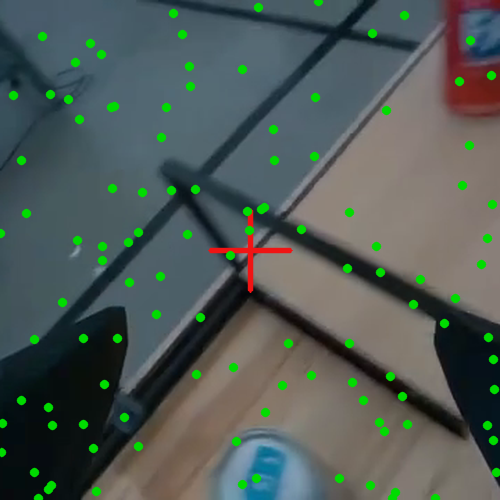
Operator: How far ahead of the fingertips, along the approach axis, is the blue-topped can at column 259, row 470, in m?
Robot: 0.059
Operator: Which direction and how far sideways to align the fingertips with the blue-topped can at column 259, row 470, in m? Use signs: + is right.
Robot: -0.006
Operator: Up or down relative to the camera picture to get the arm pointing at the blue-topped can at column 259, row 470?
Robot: down
